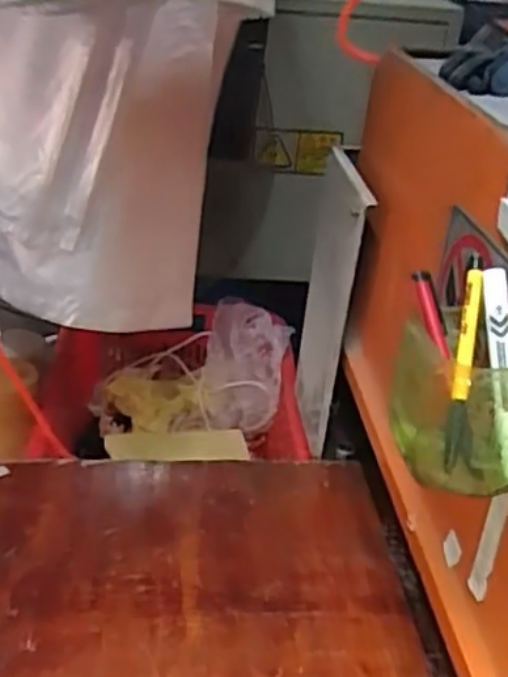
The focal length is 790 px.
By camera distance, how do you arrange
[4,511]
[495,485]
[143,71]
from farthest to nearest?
[4,511] → [143,71] → [495,485]

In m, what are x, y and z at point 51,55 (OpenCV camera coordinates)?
(-0.156, -0.217, 0.598)

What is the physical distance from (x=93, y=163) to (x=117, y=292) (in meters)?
0.114

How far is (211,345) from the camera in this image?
124.3 centimetres

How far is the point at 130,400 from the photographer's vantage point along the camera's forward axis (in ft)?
3.979

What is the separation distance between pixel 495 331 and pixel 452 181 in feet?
0.591

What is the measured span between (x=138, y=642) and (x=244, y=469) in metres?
0.253

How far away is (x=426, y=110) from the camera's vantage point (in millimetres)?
700

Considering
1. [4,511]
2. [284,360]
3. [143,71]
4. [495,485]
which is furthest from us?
[284,360]

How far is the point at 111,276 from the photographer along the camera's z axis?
0.668 meters

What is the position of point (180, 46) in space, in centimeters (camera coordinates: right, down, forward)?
(-6.3, -24.7, 66.4)

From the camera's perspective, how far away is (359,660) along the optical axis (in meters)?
0.666

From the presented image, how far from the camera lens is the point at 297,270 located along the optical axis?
148.7cm

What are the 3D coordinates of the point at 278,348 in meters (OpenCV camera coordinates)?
(0.034, 0.015, 1.136)

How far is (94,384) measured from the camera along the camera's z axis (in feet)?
4.229

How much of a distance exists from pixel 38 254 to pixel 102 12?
20.0cm

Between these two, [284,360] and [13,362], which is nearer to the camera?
[13,362]

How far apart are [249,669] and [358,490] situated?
274mm

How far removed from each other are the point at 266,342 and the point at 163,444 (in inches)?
8.40

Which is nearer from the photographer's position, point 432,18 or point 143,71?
point 143,71

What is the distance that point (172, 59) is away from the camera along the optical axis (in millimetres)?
662

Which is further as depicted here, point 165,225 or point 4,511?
point 4,511

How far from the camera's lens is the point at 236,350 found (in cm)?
118.2
